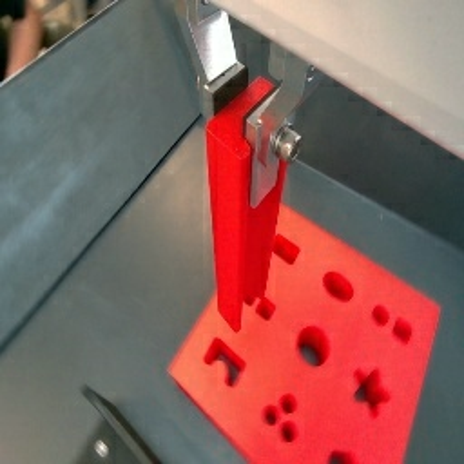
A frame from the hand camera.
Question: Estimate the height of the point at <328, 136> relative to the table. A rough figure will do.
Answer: Its height is 5 centimetres.

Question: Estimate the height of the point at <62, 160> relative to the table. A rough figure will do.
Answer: Its height is 8 centimetres.

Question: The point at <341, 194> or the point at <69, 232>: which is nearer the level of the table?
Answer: It's the point at <341, 194>.

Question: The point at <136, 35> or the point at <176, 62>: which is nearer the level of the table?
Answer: The point at <176, 62> is lower.

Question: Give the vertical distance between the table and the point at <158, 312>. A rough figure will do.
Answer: Its height is 0 centimetres.

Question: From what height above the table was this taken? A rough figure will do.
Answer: It's 37 centimetres up.

